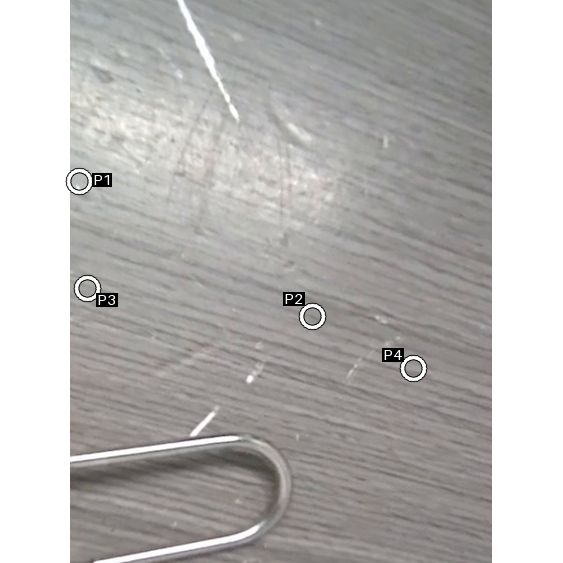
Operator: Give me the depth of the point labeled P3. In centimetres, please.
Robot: 14.0 cm
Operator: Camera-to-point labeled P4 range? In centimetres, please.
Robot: 15.8 cm
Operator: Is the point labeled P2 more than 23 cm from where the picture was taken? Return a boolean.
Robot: False
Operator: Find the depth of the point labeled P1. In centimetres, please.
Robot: 14.5 cm
